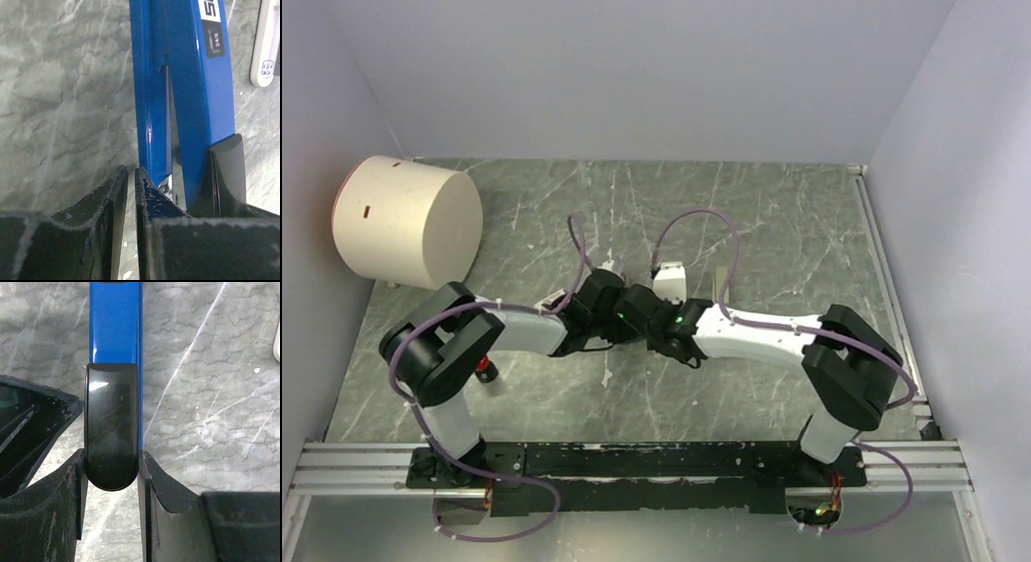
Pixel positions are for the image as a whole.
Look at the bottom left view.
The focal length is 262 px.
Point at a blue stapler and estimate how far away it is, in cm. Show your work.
Pixel: (114, 330)
Edge pixels: (86, 386), (141, 386)
Span in the image = 141 - 86 = 55 px
Physical span ≈ 2.7 cm
Distance = focal length · physical span / span in the image = 262 · 2.7 / 55 = 12.9 cm
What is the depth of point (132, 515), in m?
0.200
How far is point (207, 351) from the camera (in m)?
0.177
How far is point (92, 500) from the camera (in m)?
0.196
